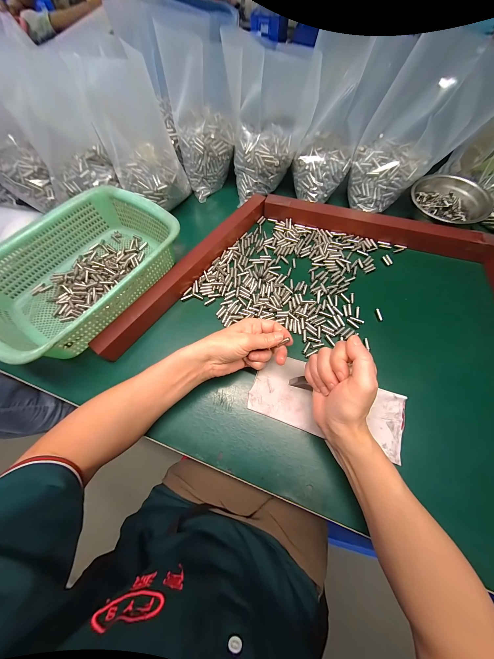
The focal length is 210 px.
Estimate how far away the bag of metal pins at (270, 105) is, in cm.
39.0
